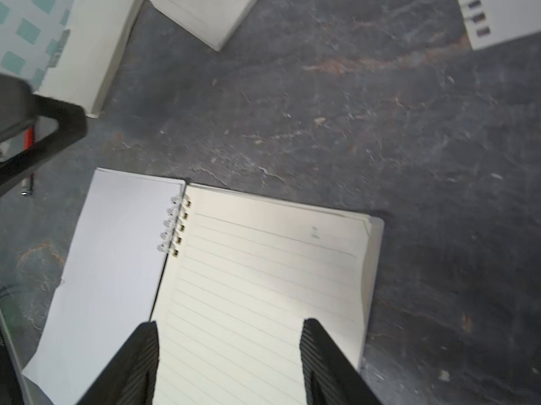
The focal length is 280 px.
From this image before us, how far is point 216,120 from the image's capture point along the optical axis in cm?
24.8

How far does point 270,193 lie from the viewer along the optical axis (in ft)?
0.686

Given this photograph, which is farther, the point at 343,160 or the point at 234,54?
the point at 234,54

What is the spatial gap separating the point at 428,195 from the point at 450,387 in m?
0.087

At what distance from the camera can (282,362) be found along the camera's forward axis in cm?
17.9

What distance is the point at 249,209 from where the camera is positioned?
0.213m

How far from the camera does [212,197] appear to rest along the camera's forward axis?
0.751ft

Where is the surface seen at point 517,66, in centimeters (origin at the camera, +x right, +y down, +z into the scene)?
(13.0, -6.9, 16.9)

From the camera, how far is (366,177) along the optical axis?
18.6 centimetres

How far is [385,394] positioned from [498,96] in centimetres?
15.9

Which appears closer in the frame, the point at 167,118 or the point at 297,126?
the point at 297,126

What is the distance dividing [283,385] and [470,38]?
0.729 ft

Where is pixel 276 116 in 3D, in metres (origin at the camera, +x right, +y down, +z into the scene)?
(0.004, -0.064, 0.223)

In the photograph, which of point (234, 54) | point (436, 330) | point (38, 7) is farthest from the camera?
point (38, 7)

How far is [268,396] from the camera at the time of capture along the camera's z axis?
0.582 ft

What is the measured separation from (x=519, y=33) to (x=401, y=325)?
0.162 m

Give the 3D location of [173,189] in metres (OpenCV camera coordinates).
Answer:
(-0.091, -0.012, 0.248)

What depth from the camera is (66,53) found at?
39.9 cm

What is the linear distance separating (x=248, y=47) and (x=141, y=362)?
0.819 feet

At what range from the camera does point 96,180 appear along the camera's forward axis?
0.301 metres

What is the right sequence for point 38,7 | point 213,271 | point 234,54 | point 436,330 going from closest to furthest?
point 436,330 < point 213,271 < point 234,54 < point 38,7

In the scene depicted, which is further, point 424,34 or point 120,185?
point 120,185

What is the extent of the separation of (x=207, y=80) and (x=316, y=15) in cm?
11.0
